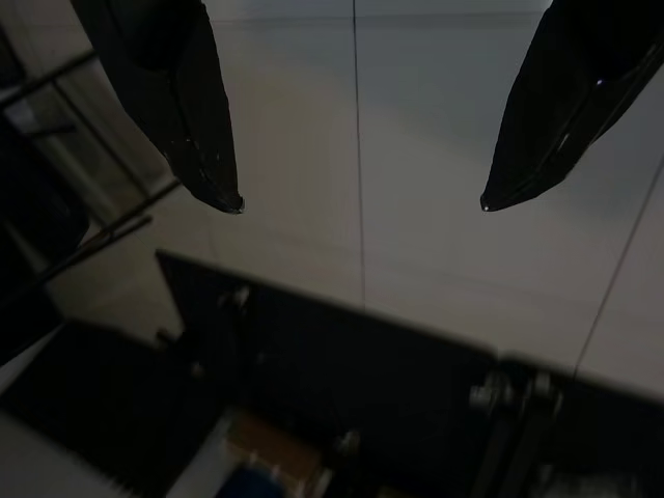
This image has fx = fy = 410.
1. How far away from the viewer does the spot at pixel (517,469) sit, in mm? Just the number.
1149
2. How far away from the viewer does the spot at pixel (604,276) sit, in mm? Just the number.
823
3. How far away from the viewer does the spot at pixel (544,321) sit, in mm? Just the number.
922
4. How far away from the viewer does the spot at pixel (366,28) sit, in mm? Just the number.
799
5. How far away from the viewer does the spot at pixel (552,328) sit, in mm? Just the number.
923
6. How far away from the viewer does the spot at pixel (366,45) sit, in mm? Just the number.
814
